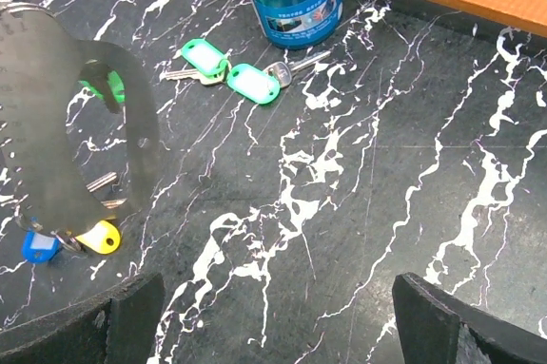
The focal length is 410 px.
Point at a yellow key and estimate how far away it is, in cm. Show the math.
Position in the image: (102, 238)
Endpoints: (90, 247), (117, 229)
Apparent span = sqrt((117 - 90)^2 + (247 - 229)^2) = 32 px
Actual span: about 2.2 cm
Depth = focal length * actual span / apparent span = 410 * 2.2 / 32 = 28.2 cm
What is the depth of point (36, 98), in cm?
20.1
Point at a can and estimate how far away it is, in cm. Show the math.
Position in the image: (298, 21)
Endpoints: (261, 24), (337, 24)
Apparent span = 337 - 261 = 76 px
Actual span: about 5.6 cm
Depth = focal length * actual span / apparent span = 410 * 5.6 / 76 = 30.2 cm
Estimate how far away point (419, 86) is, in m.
0.277
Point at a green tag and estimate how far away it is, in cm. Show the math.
Position in the image: (250, 81)
Endpoints: (246, 97), (261, 70)
Apparent span = sqrt((261 - 246)^2 + (97 - 70)^2) = 31 px
Actual span: about 2.3 cm
Depth = focal length * actual span / apparent span = 410 * 2.3 / 31 = 30.4 cm
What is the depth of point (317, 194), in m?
0.268
